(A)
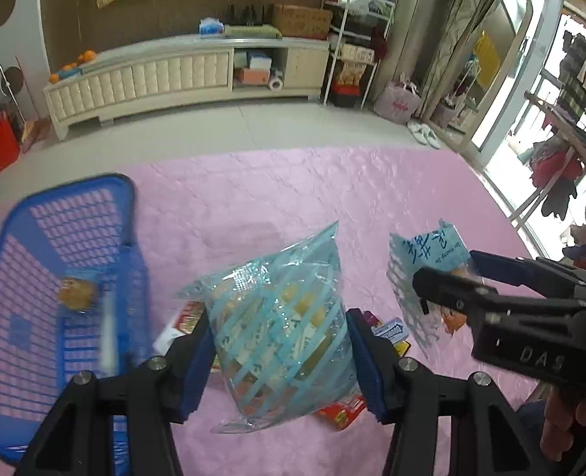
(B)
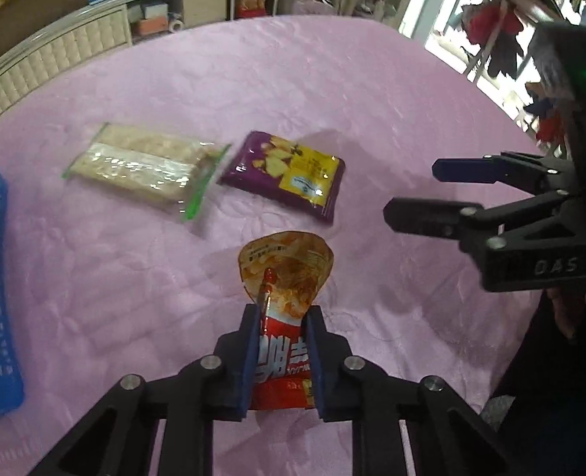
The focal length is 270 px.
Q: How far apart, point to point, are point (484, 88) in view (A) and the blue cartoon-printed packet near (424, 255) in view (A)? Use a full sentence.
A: The distance separating point (484, 88) in view (A) and the blue cartoon-printed packet near (424, 255) in view (A) is roughly 2.946 m.
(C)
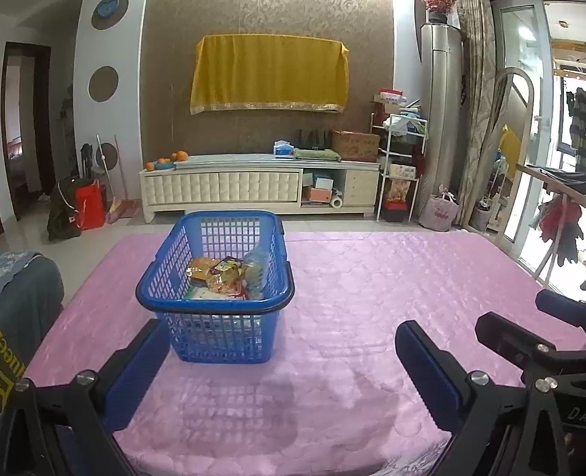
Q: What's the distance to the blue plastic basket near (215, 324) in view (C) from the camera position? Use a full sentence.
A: The blue plastic basket near (215, 324) in view (C) lies at roughly 0.263 m from the camera.
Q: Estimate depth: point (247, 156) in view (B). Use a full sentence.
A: From the look of it, point (247, 156) in view (B) is 0.165 m from the camera.
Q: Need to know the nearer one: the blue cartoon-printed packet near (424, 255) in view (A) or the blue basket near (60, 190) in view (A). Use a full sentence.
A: Comparing the blue cartoon-printed packet near (424, 255) in view (A) and the blue basket near (60, 190) in view (A), the smaller distance from the camera belongs to the blue cartoon-printed packet.
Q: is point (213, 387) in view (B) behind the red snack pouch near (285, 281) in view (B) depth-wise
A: no
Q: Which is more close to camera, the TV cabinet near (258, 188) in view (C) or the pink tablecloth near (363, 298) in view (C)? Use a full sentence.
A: The TV cabinet near (258, 188) in view (C) and the pink tablecloth near (363, 298) in view (C) differ in depth, and the closer of them is the pink tablecloth.
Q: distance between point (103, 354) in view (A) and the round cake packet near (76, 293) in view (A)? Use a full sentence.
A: Point (103, 354) in view (A) and the round cake packet near (76, 293) in view (A) are 0.077 m apart.
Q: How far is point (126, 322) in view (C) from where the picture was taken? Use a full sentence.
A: Along the camera's viewing axis, point (126, 322) in view (C) is 0.347 m out.
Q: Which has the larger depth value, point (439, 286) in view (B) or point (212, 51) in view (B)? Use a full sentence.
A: Comparing point (212, 51) in view (B) and point (439, 286) in view (B), the more distant object is point (212, 51) in view (B).
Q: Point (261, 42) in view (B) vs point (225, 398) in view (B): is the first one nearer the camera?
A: no
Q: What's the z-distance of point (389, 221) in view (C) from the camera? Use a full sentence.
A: The camera sees point (389, 221) in view (C) at a depth of 1.886 m.
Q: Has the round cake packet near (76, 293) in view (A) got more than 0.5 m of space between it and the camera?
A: no
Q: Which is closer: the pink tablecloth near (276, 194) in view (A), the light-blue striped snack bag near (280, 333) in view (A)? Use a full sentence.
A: The pink tablecloth near (276, 194) in view (A) and the light-blue striped snack bag near (280, 333) in view (A) differ in depth, and the closer of them is the light-blue striped snack bag.
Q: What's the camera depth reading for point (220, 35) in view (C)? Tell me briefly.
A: The camera depth at point (220, 35) in view (C) is 1.436 m.
